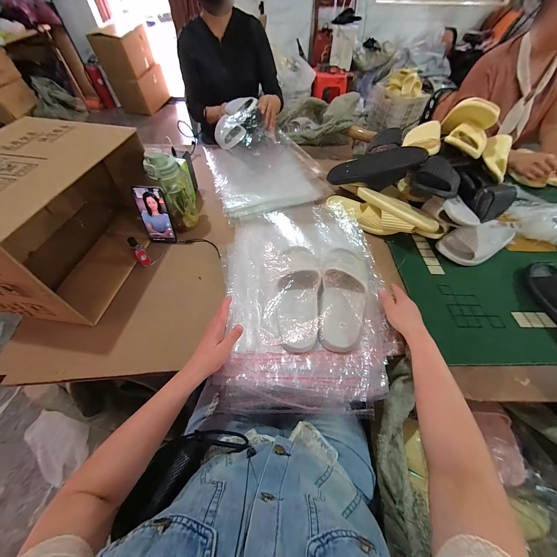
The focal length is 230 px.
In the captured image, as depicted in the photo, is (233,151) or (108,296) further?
(233,151)

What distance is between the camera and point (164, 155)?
559mm

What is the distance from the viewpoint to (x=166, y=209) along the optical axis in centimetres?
60.5

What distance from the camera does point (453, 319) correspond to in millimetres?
550

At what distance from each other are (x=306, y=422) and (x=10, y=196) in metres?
0.71

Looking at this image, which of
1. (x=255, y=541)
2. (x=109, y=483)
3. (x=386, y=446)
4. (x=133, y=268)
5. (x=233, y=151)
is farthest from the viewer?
(x=233, y=151)

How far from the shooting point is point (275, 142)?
908mm

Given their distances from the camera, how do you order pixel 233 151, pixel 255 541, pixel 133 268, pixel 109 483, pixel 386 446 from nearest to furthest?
pixel 255 541 < pixel 109 483 < pixel 386 446 < pixel 133 268 < pixel 233 151

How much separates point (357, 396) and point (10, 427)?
1508 millimetres

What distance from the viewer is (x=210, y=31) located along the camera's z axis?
91.5 cm

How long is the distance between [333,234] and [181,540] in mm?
627

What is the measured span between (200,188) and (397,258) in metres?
0.69

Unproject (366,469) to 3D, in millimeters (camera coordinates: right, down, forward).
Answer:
(183, 394, 484)

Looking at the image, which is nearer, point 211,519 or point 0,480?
point 211,519

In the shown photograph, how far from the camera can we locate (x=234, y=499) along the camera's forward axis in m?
0.26

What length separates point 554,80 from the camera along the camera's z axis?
911mm

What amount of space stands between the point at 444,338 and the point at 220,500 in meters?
0.55

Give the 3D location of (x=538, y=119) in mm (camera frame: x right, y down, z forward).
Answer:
(1101, -674, 990)

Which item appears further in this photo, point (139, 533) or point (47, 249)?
point (47, 249)

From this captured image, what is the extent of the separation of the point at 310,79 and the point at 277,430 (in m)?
2.57

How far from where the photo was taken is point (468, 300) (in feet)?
1.91

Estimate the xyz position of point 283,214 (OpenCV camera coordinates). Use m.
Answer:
(0.014, -0.189, 0.687)

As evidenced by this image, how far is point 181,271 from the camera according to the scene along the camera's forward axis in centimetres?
60.1
